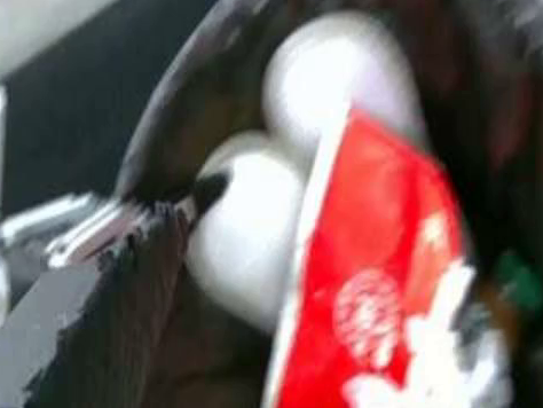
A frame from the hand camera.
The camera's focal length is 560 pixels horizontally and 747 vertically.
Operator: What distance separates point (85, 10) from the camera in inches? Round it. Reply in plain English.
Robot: Point (85, 10) lies at roughly 19 in from the camera.
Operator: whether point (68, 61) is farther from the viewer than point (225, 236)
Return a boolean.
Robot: True
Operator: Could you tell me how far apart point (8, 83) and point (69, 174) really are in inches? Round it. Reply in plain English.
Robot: Point (69, 174) lies at a distance from point (8, 83) of about 3 in.
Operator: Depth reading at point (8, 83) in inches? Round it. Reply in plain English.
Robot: The scene depth at point (8, 83) is 19 in.
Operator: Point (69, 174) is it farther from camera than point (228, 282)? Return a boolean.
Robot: True
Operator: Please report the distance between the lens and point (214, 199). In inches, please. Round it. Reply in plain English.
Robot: The z-distance from the camera to point (214, 199) is 14 in.
